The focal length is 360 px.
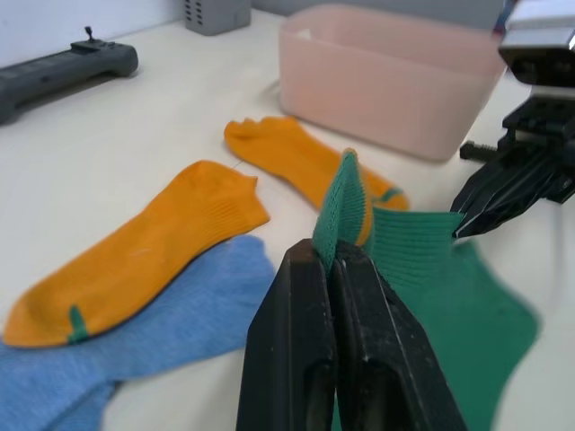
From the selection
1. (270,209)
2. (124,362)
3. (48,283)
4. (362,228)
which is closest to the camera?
(362,228)

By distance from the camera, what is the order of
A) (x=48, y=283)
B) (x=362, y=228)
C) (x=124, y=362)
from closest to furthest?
(x=362, y=228) → (x=124, y=362) → (x=48, y=283)

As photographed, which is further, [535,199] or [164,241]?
[164,241]

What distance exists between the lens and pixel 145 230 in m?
0.27

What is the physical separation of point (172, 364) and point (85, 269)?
94 millimetres

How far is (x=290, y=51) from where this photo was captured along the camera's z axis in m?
0.38

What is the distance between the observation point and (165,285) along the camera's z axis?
237 millimetres

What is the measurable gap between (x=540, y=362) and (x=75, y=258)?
1.054 feet

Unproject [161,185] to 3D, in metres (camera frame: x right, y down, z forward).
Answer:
(-0.113, -0.025, 0.320)

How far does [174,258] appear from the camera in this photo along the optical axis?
0.25 meters

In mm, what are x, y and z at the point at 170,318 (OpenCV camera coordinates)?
(-72, 65, 219)

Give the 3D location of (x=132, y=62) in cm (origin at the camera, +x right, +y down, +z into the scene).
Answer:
(-20.8, -20.3, 47.6)

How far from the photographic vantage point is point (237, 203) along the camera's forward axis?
0.30m

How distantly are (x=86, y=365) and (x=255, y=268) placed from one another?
114 millimetres

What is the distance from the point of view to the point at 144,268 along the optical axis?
24.3cm

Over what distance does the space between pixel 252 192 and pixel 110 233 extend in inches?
4.62

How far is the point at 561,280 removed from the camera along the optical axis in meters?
0.27

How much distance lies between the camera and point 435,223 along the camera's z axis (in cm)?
19.3

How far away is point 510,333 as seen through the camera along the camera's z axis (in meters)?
0.23

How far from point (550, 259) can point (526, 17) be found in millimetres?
200

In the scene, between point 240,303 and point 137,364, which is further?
point 240,303

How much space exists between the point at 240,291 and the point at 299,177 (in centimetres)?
13.6
